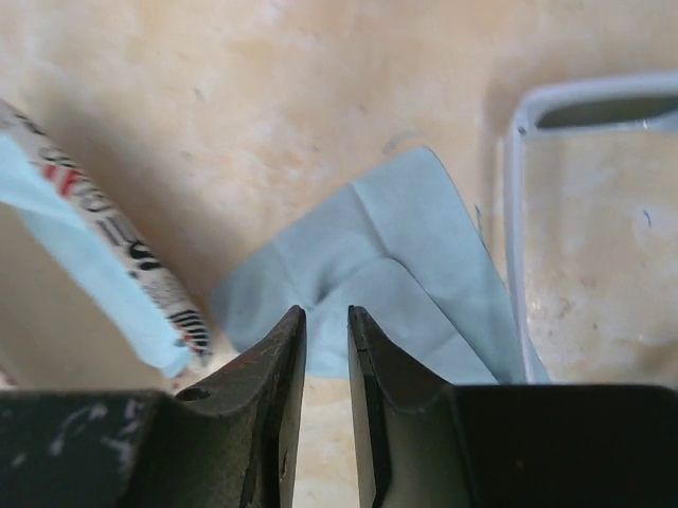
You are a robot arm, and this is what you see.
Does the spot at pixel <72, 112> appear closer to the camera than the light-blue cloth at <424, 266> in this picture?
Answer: Nope
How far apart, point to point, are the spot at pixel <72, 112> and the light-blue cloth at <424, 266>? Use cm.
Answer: About 20.4 cm.
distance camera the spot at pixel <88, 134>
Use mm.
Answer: 222 mm.
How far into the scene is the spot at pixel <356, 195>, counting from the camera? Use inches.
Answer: 7.6 in or so.
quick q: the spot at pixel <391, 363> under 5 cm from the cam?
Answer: Nope
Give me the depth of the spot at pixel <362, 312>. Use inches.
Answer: Estimated at 5.3 in.
